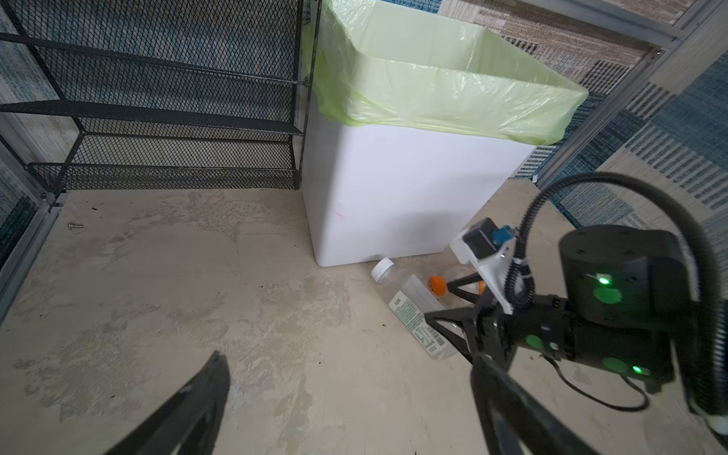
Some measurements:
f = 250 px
Q: How far off are the gripper fingertips from the bottle near column 405, row 294? Measure in centimeters. No need to be exact.
A: Straight-line range from the fingertips to the bottle near column 405, row 294: 32 centimetres.
Q: From the wrist camera view, how far is the bin near column 433, row 108 from the fingertips? Measure in centimeters. No need to be exact.
A: From the end effector fingertips to the bin near column 433, row 108 it is 23 centimetres.
